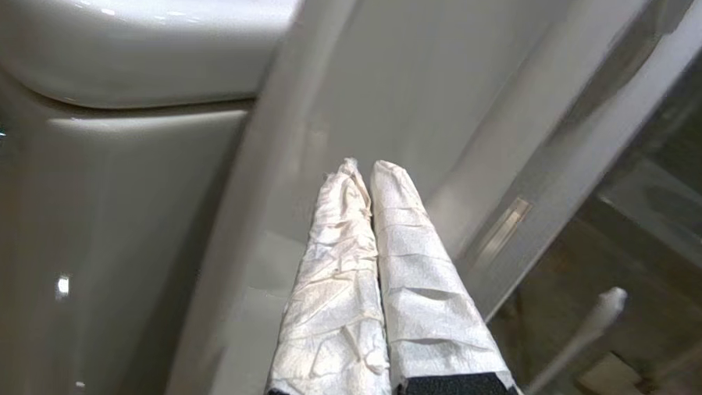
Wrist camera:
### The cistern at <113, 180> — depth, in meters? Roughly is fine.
0.15

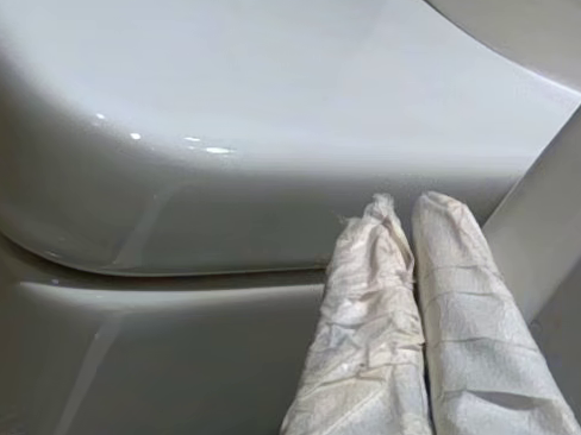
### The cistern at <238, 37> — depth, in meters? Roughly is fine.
0.17

